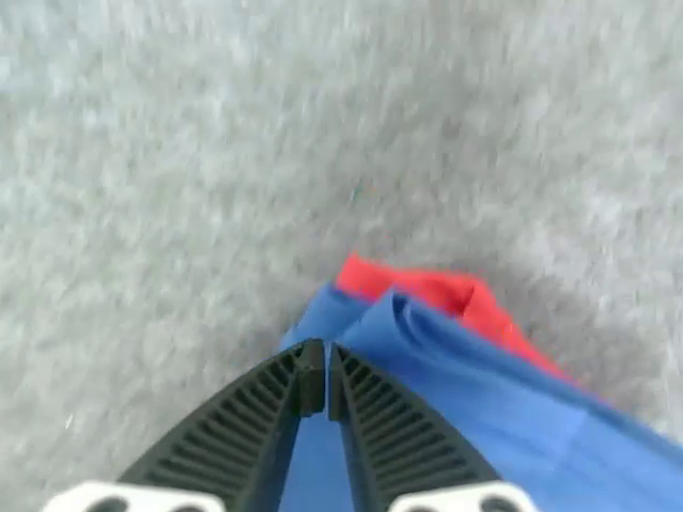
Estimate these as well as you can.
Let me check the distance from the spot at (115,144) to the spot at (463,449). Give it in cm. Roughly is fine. Roughly 14 cm in a straight line.
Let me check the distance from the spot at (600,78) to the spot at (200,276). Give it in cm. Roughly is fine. Roughly 17 cm in a straight line.
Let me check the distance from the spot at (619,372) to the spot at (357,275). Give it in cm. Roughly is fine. Roughly 12 cm in a straight line.
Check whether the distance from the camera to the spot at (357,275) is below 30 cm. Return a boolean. True
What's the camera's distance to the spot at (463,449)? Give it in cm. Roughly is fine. Around 9 cm.
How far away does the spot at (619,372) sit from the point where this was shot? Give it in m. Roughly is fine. Depth: 0.19 m.
